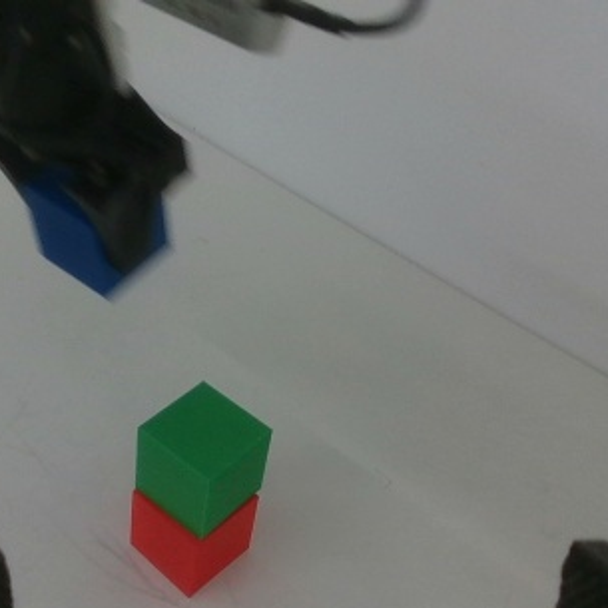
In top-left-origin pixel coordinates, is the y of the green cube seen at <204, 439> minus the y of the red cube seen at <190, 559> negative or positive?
negative
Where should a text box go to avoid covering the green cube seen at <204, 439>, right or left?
right
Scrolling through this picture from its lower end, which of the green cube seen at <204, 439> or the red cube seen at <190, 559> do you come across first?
the red cube
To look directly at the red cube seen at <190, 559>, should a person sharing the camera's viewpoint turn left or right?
left
